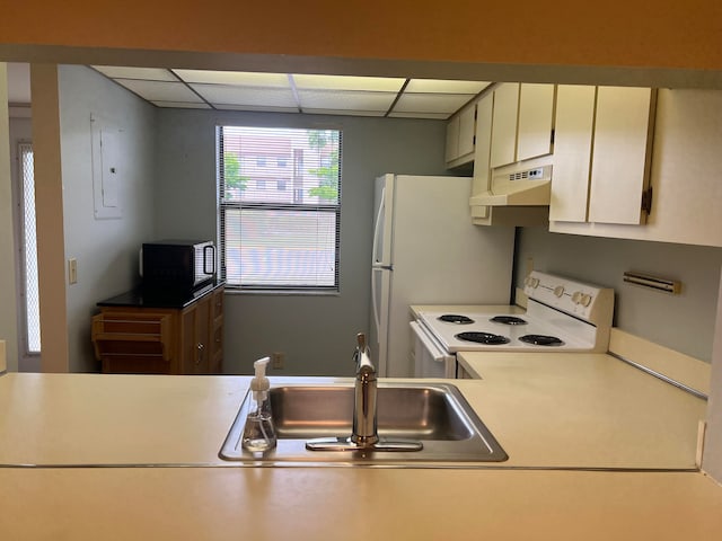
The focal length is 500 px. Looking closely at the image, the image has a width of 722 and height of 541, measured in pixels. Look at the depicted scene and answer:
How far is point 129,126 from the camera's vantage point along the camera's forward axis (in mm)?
3307

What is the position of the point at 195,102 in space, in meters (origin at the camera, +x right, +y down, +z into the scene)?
(-1.18, -1.20, 3.59)

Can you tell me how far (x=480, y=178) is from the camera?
293 centimetres

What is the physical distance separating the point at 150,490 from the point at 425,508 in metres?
0.51

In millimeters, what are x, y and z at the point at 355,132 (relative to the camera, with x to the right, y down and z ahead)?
(-39, -1070, 3904)

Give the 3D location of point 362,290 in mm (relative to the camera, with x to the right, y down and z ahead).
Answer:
(14, 158, 4039)

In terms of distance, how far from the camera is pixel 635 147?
1.40m

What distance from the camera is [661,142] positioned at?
1310mm

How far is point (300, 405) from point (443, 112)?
2.72 m

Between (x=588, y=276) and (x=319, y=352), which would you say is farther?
(x=319, y=352)

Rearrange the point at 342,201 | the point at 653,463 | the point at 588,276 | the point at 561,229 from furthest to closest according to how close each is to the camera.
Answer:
the point at 342,201
the point at 588,276
the point at 561,229
the point at 653,463

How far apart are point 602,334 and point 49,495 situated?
1962mm

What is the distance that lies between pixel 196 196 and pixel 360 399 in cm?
306

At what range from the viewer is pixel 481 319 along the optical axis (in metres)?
2.74

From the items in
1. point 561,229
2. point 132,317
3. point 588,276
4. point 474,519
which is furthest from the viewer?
point 132,317

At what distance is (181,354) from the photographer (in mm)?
2914

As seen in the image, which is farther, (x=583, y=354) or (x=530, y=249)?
(x=530, y=249)

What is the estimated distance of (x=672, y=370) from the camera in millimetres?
1703

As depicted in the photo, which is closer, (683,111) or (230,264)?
(683,111)

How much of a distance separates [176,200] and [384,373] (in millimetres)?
2078

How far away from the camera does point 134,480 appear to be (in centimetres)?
97

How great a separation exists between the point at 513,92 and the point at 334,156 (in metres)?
1.80

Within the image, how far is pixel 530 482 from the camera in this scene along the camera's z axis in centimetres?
100
